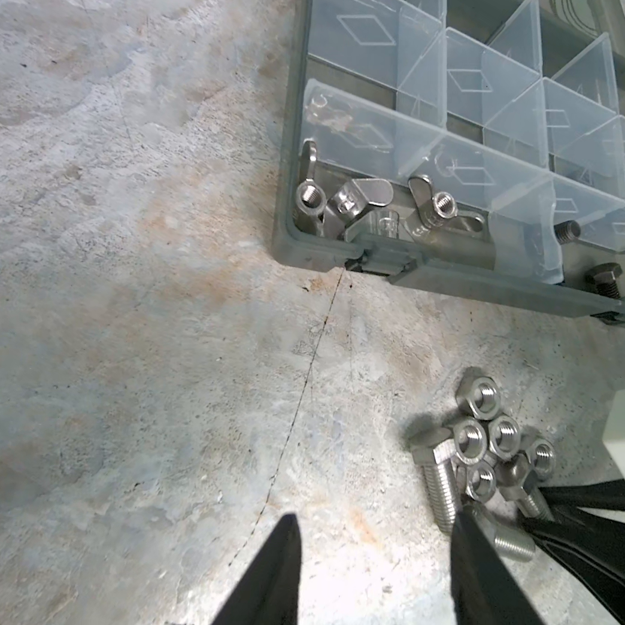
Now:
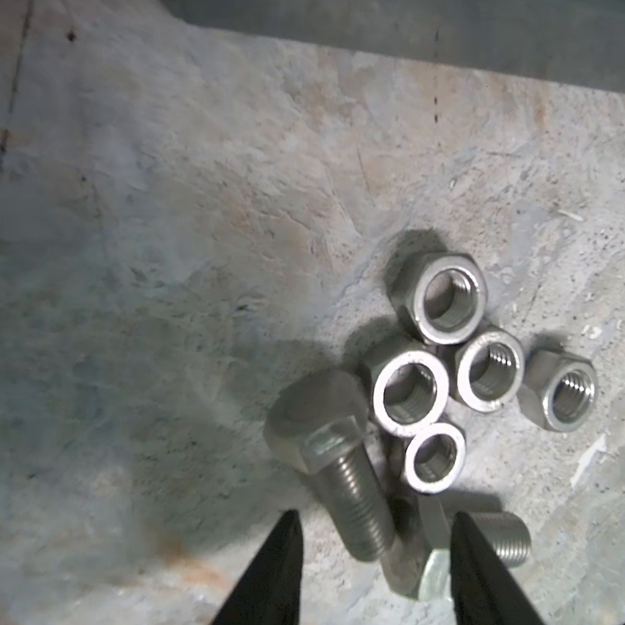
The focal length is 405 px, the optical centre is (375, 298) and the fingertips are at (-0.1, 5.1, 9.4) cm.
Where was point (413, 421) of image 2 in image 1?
[472, 457]
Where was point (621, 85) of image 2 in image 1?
[547, 310]
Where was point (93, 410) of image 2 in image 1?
[337, 434]
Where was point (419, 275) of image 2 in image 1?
[470, 386]
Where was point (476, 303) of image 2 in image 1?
[495, 403]
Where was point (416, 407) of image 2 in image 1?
[472, 451]
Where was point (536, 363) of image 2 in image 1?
[525, 440]
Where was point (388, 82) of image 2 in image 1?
[453, 305]
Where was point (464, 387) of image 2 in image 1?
[493, 443]
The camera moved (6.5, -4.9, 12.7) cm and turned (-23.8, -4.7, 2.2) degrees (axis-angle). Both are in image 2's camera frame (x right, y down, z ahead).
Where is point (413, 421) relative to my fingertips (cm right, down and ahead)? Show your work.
Same point in image 1: (472, 457)
Lens distortion: small, but non-square pixels can throw off triangulation
Estimated depth ≈ 11.3 cm
Right of the camera ≈ 1.0 cm
Down from the camera ≈ 3.2 cm
From the fingertips = (right, down, depth) - fingertips = (1.0, 3.2, 11.3) - (-0.1, 5.1, 9.4) = (1.1, -1.9, 1.9) cm
Is that point where the fingertips would close? no
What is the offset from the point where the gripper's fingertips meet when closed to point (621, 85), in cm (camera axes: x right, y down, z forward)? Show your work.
Same point in image 1: (547, 310)
Lens distortion: small, but non-square pixels can throw off triangulation
Estimated depth ≈ 12.6 cm
Right of the camera ≈ 7.7 cm
Down from the camera ≈ -6.2 cm
From the fingertips = (right, down, depth) - fingertips = (7.7, -6.2, 12.6) - (-0.1, 5.1, 9.4) = (7.8, -11.3, 3.2) cm
Is that point where the fingertips would close? no
